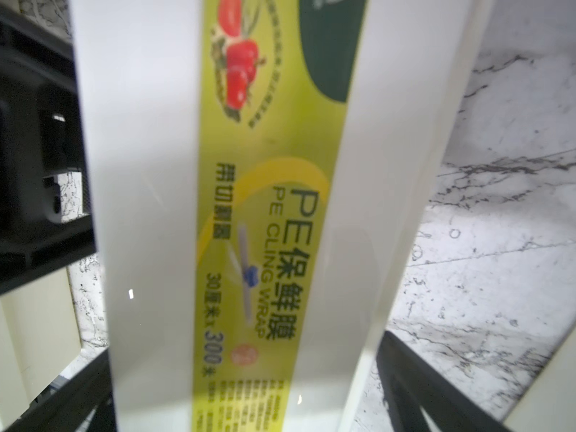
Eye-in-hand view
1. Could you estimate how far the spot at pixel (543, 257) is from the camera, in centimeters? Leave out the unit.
15.4
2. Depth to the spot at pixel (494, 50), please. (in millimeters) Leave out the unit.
130
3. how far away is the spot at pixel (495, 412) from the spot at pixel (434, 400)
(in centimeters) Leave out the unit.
17.3
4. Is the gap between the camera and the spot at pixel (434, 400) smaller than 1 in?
no
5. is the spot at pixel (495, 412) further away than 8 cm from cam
yes
